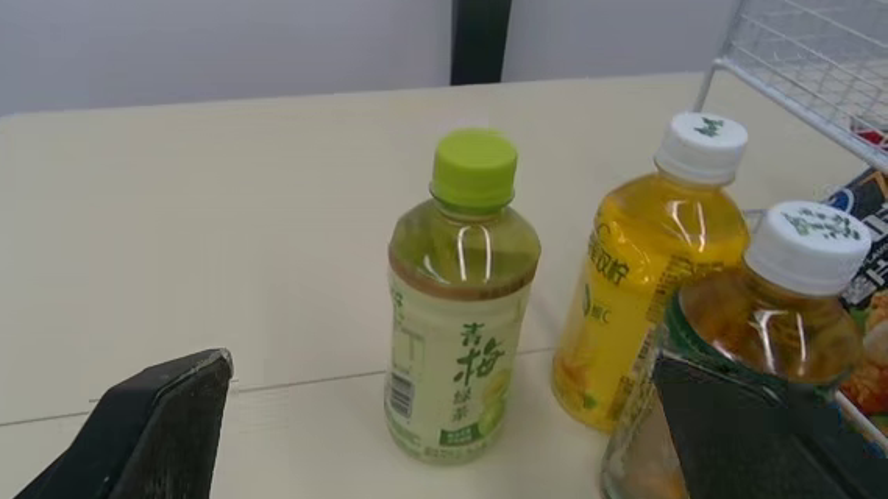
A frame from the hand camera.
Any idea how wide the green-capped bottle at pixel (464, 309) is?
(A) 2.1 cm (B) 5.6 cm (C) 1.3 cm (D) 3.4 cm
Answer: (B) 5.6 cm
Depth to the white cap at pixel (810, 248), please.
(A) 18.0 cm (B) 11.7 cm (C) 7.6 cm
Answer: (A) 18.0 cm
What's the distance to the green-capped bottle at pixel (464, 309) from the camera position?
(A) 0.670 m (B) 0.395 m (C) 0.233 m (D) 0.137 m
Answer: (C) 0.233 m
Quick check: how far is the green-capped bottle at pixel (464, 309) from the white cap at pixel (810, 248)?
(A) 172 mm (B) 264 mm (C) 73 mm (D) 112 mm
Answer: (D) 112 mm
